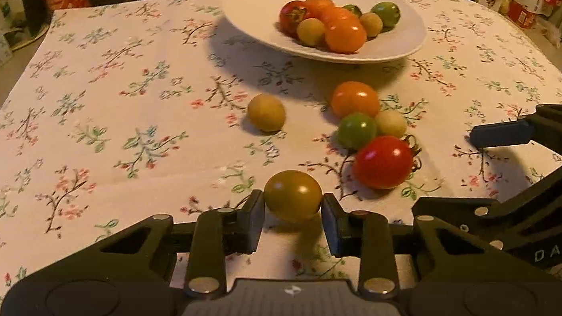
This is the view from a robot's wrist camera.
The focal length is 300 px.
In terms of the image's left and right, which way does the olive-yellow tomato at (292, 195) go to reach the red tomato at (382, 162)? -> Right
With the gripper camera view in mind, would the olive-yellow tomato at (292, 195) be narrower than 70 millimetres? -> Yes
